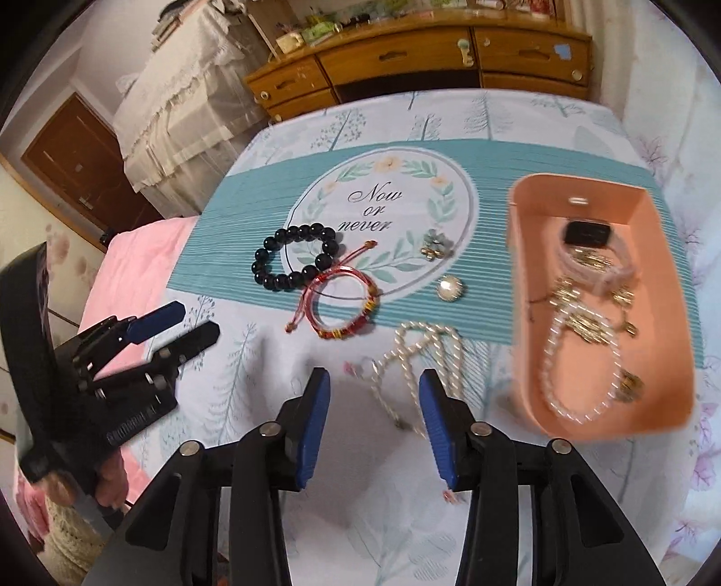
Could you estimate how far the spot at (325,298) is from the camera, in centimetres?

24 cm

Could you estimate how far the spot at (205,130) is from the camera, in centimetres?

88 cm

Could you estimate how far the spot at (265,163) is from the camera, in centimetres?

39 cm

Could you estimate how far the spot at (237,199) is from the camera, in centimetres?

37 cm

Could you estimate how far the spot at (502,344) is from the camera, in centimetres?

17 cm

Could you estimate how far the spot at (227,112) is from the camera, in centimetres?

82 cm

